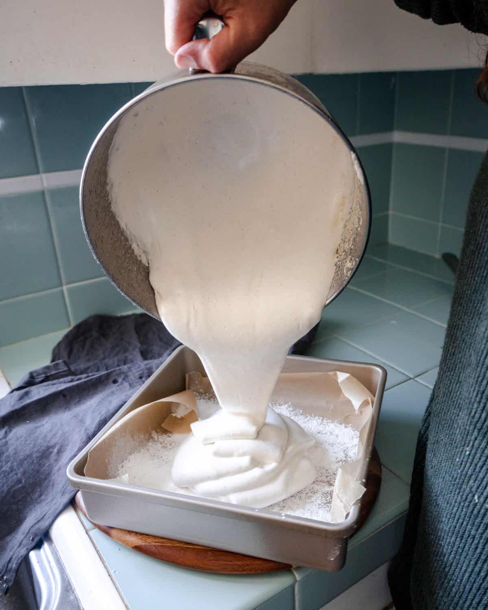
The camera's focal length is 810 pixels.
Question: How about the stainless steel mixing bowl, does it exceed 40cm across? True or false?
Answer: false

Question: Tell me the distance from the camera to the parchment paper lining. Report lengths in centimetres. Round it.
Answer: 79cm

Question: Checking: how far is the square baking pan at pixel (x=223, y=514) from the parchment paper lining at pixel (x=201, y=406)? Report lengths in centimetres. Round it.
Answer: 22cm

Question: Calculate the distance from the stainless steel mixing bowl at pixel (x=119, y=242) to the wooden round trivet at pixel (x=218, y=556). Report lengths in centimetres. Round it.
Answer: 25cm

